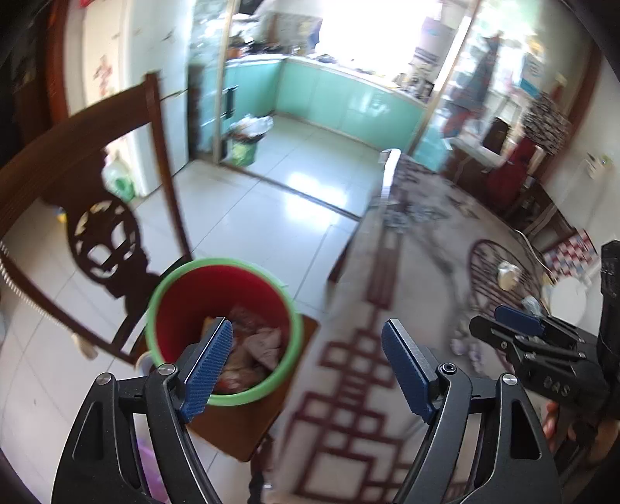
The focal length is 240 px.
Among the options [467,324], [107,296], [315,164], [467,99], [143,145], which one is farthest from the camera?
[315,164]

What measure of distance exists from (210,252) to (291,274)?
0.445 m

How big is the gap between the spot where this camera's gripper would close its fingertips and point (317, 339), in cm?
18.0

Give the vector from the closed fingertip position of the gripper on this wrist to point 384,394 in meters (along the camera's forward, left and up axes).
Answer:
(0.118, -0.098, -0.139)

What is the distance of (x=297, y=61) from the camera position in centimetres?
202.4

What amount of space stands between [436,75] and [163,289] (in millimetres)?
3166

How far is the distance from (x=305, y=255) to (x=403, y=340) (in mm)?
1236

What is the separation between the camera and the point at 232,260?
415mm

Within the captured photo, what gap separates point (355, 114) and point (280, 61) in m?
1.054

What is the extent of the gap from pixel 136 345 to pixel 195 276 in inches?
13.37

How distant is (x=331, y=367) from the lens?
260 millimetres

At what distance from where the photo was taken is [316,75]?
2.092m

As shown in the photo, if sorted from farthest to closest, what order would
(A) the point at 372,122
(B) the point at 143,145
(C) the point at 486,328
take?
(A) the point at 372,122
(B) the point at 143,145
(C) the point at 486,328

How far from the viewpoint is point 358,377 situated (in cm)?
25.8

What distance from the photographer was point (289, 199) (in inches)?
62.80

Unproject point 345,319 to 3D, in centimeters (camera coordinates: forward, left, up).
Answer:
(30.6, -5.2, -8.6)

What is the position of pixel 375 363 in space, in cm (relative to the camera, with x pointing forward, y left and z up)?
(27.3, -8.9, -13.9)

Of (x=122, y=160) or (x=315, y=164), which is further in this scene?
(x=315, y=164)

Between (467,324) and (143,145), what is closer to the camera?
(467,324)

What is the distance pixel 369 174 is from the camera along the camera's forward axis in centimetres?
208.0

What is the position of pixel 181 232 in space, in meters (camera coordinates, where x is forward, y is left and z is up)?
(0.520, 0.300, 0.056)

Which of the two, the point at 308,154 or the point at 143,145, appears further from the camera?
the point at 308,154

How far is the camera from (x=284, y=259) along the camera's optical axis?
1.278 meters

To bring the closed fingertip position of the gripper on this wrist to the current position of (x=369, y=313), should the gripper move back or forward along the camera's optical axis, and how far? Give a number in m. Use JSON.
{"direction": "forward", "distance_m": 0.186}

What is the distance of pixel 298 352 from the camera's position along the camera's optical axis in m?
0.325

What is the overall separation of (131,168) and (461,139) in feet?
6.451

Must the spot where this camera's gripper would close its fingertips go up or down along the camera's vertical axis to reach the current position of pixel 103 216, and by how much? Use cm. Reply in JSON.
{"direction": "up", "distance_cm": 10.5}
